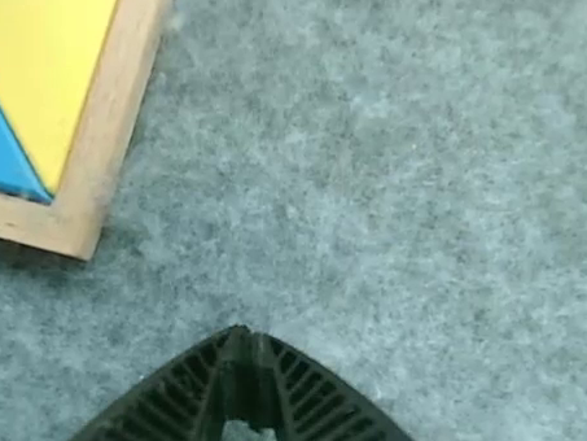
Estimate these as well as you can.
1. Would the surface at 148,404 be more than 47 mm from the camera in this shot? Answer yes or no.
yes
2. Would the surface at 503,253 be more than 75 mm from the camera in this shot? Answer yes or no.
yes
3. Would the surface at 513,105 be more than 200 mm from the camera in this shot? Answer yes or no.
no
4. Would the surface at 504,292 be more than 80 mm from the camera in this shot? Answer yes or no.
yes
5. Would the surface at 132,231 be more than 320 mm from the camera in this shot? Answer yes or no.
no
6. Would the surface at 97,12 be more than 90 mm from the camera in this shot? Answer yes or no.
yes
